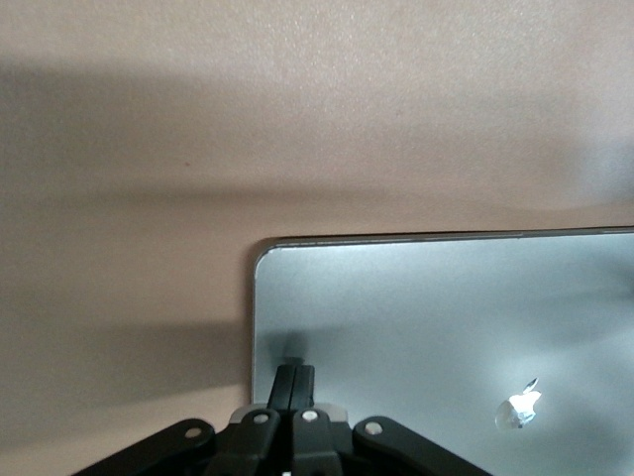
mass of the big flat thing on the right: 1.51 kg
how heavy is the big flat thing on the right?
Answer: 1.51 kg
Compute the depth of the surface at column 345, row 101 in camera coordinates. Use cm. Tell me briefly.
Answer: Roughly 13.9 cm.
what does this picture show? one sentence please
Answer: it shows a black gripper at the edge of a silver apple device, probably a laptop, on a beige surface.
Estimate depth: the lid near column 446, row 307. Use cm. Answer in a sentence.
Answer: I'd say 18.5 cm.
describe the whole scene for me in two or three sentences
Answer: a flat silver device with rounded corners and a shiny apple logo lies on a smooth beige surface. a black gripper reaches in from the bottom edge, near the device's left side. soft shadows and reflections fall across everything.
From where this photo was taken, how far away is the surface at column 519, row 367 in cm? Tell me briefly.
Answer: Estimated at 21.8 cm.
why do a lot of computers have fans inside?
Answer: fans move hot air out so the parts don't overheat.
please estimate depth for the surface at column 194, row 243
Use cm. Answer in a sentence.
Answer: I'd say 14.2 cm.
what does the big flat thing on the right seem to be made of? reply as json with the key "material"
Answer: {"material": "metal"}
